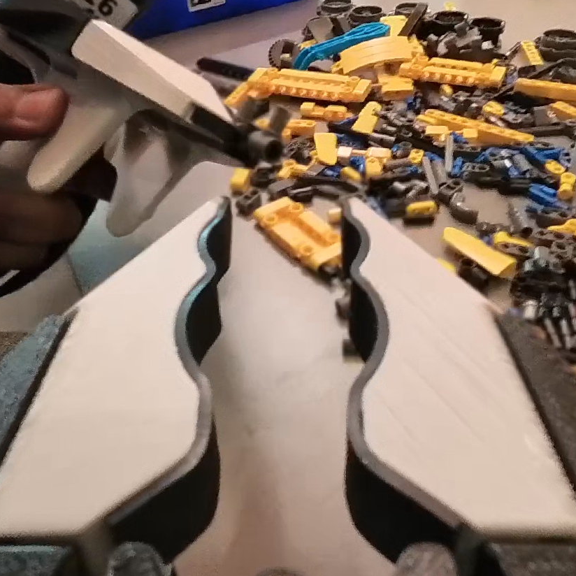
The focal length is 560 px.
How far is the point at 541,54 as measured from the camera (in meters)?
0.434

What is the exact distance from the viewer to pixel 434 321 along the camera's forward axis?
94 millimetres

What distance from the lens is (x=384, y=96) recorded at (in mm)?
398

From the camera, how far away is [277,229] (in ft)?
0.934

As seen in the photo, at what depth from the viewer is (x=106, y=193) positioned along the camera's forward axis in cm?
24.1

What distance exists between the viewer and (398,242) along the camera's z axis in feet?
0.379

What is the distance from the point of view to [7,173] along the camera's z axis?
220 mm

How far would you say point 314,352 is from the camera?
23.5 centimetres

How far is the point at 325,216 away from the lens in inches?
11.86
